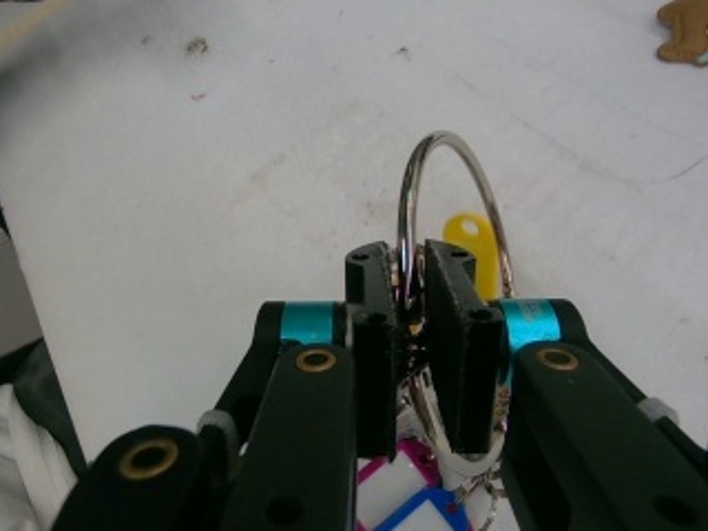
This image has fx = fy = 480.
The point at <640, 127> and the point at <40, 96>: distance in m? 0.41
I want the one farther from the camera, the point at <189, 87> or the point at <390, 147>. point at <189, 87>
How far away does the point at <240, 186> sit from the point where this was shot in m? 0.27
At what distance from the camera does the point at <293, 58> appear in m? 0.31
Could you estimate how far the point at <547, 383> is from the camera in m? 0.06
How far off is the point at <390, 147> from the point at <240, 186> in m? 0.09
